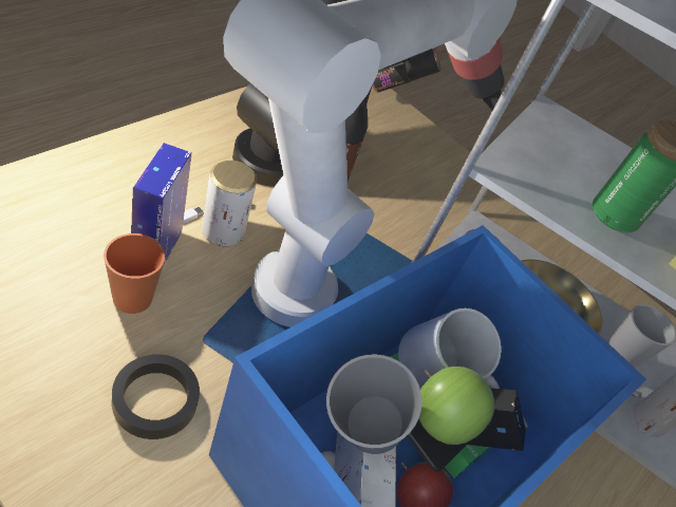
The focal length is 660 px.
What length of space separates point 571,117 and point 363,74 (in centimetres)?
52.1

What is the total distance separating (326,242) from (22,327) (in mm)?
398

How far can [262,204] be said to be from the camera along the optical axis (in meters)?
1.072

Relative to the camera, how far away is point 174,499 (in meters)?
0.736

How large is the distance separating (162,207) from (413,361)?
1.188 ft

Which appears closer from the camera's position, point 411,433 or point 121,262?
point 411,433

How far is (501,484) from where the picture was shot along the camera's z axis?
2.784ft

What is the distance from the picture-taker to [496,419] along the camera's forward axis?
72.7 centimetres

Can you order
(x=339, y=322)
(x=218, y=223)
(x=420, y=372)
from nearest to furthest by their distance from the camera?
(x=339, y=322), (x=420, y=372), (x=218, y=223)

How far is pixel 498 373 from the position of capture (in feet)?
2.942

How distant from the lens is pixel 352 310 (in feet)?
2.325

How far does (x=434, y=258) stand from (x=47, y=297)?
1.656 feet

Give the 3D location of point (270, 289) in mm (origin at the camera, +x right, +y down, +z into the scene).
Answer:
(-94, 51, 916)

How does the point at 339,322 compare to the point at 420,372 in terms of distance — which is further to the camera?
the point at 420,372

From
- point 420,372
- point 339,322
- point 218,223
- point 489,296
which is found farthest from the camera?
point 218,223

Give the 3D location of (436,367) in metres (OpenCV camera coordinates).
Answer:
(0.110, 0.126, 0.730)

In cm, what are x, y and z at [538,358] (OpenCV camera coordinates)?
(25.4, 13.3, 83.3)

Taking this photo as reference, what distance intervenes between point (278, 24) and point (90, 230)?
0.538m

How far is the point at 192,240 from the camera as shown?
0.985m

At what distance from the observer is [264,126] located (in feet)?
3.371

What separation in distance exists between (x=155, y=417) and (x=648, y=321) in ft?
2.360

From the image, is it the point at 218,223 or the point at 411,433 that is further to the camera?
the point at 218,223

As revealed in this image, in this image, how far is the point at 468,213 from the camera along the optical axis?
1.188 m
